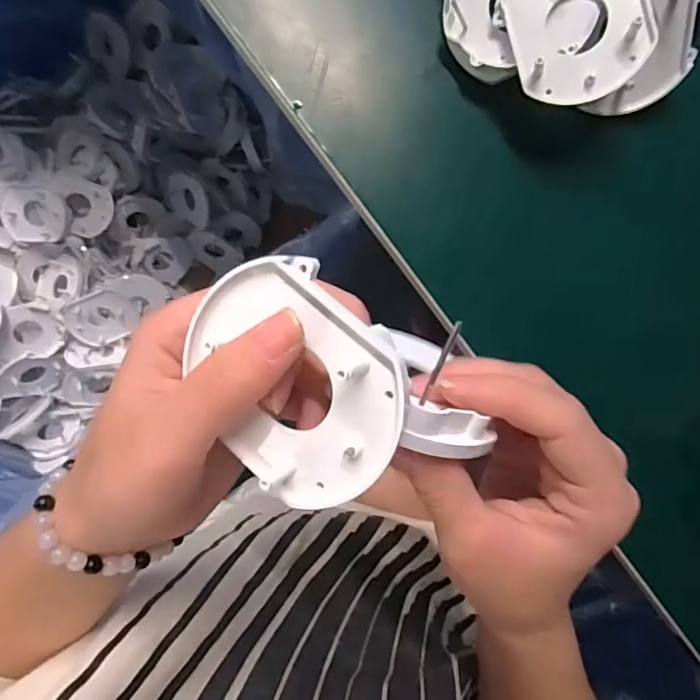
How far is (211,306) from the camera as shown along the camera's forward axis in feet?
0.500

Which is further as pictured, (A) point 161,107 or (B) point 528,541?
(A) point 161,107

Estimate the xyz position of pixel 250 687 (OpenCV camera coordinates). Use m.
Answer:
(-0.045, 0.155, 0.240)

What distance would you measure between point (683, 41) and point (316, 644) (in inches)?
14.14

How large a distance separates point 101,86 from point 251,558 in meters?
0.566

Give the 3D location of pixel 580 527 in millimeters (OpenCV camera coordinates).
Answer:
(72, 55, 157)

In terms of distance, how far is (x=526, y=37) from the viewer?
0.749 feet

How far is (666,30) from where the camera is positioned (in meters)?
0.234

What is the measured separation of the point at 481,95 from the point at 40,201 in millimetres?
473

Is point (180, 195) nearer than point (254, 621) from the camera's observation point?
No

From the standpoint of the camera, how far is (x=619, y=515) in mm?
156

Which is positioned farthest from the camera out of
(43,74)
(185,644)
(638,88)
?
(43,74)

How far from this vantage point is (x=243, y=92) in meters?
0.579

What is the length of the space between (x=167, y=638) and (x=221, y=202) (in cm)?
49.8

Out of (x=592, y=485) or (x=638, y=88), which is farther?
(x=638, y=88)

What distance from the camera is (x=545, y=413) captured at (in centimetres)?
14.9

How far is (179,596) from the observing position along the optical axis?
0.231 metres

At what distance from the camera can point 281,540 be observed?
29.5cm

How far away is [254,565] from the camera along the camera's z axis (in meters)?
0.271

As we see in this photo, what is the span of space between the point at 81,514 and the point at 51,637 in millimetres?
111

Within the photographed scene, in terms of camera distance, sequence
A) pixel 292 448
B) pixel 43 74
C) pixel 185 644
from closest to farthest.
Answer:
1. pixel 292 448
2. pixel 185 644
3. pixel 43 74

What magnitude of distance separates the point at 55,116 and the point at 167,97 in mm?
135

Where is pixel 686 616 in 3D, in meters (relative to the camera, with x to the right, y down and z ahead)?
(0.238, 0.188, 0.357)
